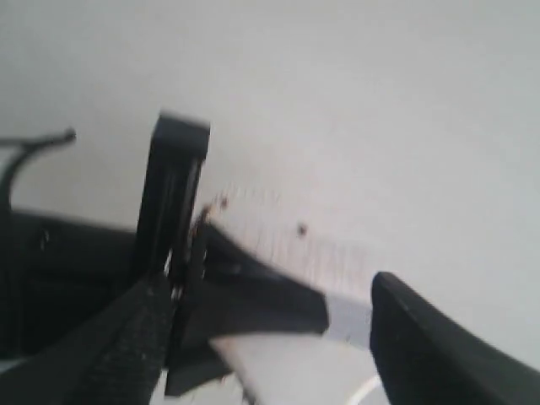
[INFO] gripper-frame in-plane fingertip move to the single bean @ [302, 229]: Right 3.4 cm, down 10.5 cm.
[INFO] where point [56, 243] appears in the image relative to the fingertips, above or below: Above.
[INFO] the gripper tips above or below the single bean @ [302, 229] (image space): Below.
